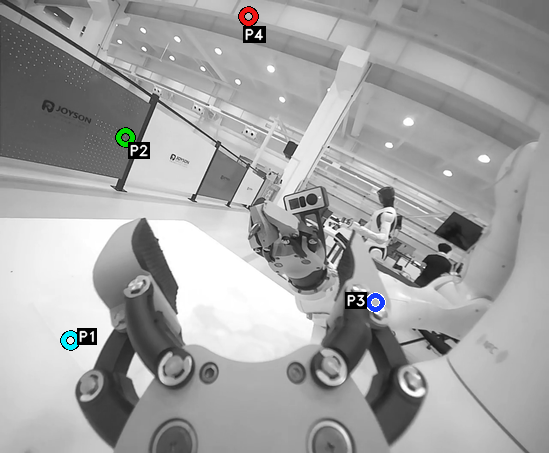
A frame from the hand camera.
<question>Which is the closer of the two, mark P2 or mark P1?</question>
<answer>mark P1</answer>
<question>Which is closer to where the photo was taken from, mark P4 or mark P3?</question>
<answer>mark P3</answer>
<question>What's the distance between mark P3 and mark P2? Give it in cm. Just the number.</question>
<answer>282.8</answer>
